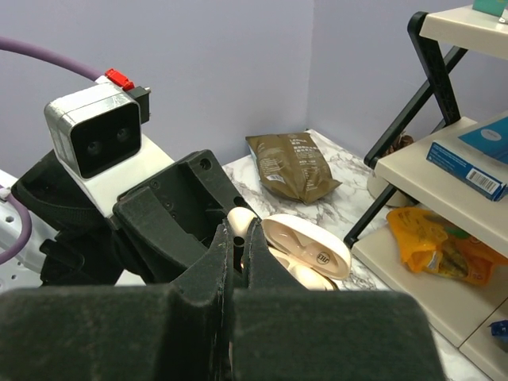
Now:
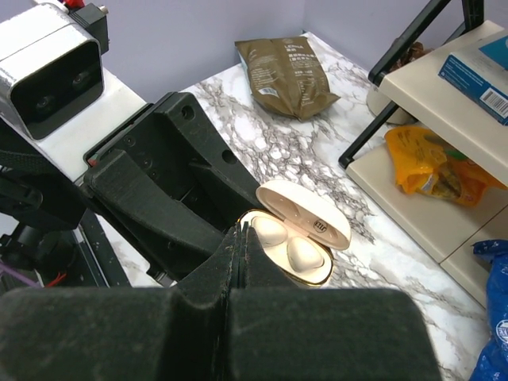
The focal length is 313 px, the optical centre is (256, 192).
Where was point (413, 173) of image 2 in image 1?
[417, 250]
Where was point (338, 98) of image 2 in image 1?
[340, 183]
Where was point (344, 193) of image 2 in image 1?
[351, 272]
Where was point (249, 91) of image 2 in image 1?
[258, 178]
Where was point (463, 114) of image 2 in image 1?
[453, 191]
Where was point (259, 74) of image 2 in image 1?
[267, 163]
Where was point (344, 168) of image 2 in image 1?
[350, 248]
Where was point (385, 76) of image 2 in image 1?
[378, 160]
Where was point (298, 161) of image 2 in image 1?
hidden
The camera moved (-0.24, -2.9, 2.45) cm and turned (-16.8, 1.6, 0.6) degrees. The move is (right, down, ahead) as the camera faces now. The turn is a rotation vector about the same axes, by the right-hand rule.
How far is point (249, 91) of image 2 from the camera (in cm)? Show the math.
Match in image 1: (258, 178)
Lens distortion: small
Without the rotation = (258, 178) rotated by (16.8, -1.6, -0.6) degrees = (248, 82)
Shift in y = 82 - 91 = -9 px, too small to triangulate
Depth: about 74.9 cm
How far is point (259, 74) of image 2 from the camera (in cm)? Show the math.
Match in image 1: (267, 163)
Lens distortion: small
Without the rotation = (267, 163) rotated by (16.8, -1.6, -0.6) degrees = (258, 65)
Shift in y = 65 - 74 = -9 px, too small to triangulate
Depth: about 73.0 cm
